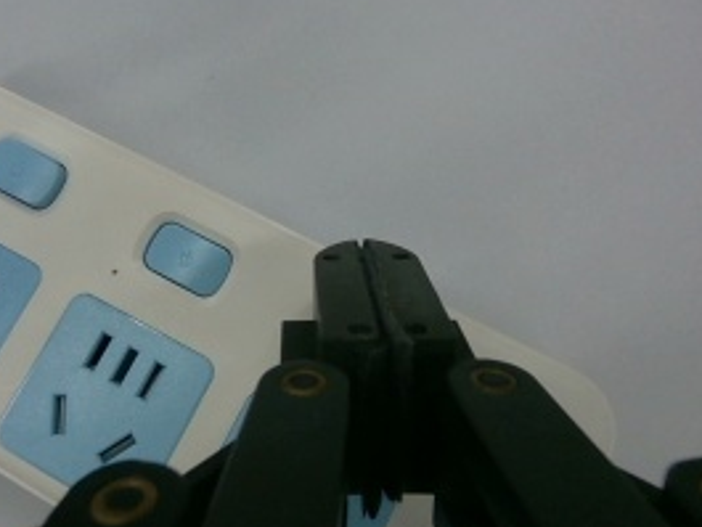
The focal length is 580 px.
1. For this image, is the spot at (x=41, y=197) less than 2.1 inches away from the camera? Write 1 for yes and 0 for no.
0
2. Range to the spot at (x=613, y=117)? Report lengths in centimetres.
16.2 centimetres
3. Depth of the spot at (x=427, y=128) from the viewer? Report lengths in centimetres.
15.9 centimetres
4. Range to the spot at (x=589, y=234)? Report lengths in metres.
0.156 metres
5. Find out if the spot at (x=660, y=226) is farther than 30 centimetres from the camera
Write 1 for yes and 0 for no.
0
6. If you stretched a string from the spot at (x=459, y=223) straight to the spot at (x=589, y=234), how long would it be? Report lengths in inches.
1.3 inches
